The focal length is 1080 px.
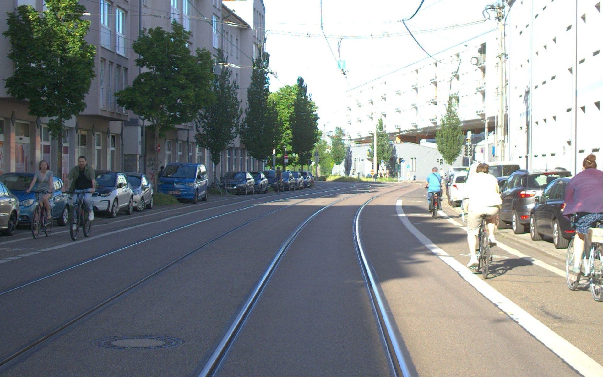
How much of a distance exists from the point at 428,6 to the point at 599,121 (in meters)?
14.7

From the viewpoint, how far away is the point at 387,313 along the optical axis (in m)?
11.6

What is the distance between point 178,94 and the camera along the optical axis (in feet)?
157

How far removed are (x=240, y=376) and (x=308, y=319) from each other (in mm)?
2984

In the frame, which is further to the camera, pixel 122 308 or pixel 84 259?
pixel 84 259

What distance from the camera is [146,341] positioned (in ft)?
31.4

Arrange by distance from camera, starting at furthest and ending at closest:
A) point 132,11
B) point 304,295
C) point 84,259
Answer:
point 132,11, point 84,259, point 304,295

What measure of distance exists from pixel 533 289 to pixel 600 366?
18.5ft

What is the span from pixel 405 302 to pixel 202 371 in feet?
15.5

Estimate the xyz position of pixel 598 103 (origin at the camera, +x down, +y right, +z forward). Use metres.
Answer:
(-2.67, 9.89, 35.55)

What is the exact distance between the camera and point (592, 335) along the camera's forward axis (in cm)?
1036

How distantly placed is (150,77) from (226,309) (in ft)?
126

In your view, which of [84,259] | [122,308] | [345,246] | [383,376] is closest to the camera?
[383,376]

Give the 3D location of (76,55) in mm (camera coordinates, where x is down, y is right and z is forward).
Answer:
(-4050, -7027, 33856)

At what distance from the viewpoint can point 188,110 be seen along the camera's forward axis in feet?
164

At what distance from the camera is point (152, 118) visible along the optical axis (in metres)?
57.3

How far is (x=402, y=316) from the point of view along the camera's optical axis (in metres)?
11.2

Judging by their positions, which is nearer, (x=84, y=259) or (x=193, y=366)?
(x=193, y=366)

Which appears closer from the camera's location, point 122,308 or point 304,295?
point 122,308

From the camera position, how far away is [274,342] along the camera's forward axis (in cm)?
951

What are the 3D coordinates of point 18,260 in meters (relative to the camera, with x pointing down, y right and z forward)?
(1.24, -4.64, 17.77)

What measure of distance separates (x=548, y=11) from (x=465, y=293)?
36202mm

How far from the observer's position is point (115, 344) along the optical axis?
938 cm
